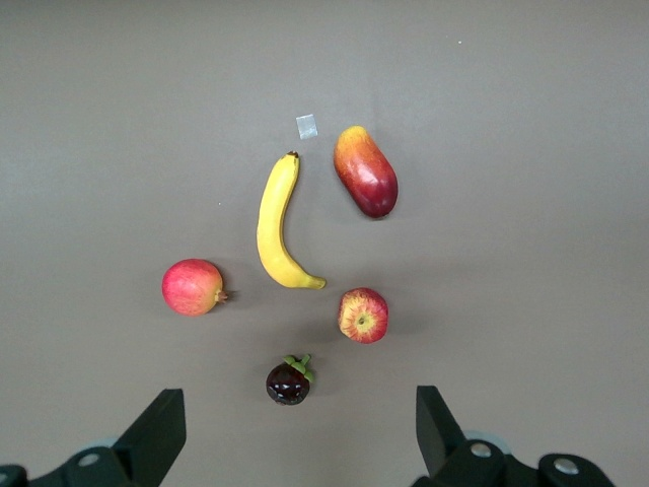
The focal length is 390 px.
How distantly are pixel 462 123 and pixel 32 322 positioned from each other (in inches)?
27.13

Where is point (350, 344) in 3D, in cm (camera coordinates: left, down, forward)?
(-3.3, 14.1, 57.6)

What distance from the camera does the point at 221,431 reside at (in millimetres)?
605

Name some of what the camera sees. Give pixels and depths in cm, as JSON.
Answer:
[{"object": "banana", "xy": [277, 224], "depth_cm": 52.3}, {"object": "pomegranate-like red fruit", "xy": [194, 286], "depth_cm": 50.5}, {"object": "dark mangosteen", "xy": [288, 381], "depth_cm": 54.0}, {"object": "apple", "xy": [364, 316], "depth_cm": 50.3}, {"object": "red-yellow mango", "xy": [365, 170], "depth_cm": 48.5}]

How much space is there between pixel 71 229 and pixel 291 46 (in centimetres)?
40.6

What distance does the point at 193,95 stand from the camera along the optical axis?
531 mm

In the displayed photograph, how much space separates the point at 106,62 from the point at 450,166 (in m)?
0.488

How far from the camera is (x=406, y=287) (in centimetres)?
56.1

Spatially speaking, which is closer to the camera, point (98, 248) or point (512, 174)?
point (512, 174)

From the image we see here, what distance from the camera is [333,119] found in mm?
530

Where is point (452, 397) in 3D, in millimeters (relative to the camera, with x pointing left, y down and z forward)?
(-186, 222, 583)

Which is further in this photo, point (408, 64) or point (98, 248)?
point (98, 248)

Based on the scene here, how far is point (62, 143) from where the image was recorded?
21.54 inches

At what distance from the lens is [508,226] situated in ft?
1.782

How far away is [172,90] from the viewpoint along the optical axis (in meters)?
0.531

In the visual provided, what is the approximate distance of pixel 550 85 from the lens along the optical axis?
51.5 centimetres

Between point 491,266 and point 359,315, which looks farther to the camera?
point 491,266

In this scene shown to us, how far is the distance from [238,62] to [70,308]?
43.6cm
